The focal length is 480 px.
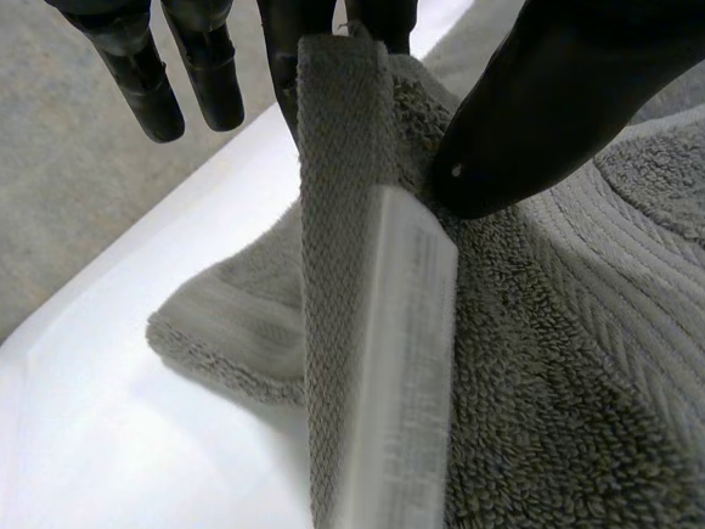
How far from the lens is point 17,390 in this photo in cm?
43.4

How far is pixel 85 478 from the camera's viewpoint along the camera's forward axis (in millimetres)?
271

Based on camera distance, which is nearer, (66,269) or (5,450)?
(5,450)

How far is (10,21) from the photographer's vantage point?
52.4 cm

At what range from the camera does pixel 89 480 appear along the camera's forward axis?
267 mm

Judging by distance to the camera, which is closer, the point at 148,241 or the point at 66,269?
the point at 148,241

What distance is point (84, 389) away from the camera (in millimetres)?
349

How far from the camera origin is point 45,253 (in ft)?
1.955

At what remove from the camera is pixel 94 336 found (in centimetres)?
40.0

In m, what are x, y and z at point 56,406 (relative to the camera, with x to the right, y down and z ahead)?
(-0.220, 0.106, 0.357)

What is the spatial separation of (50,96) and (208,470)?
530mm

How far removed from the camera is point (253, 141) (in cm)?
59.5

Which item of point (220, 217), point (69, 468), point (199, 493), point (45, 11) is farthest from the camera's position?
point (45, 11)

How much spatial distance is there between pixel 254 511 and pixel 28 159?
0.553 metres

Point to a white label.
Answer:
(395, 366)

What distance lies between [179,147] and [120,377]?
0.393 m

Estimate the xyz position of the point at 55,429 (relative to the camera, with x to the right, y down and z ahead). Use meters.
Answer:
(-0.207, 0.115, 0.335)

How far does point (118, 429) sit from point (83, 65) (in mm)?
470
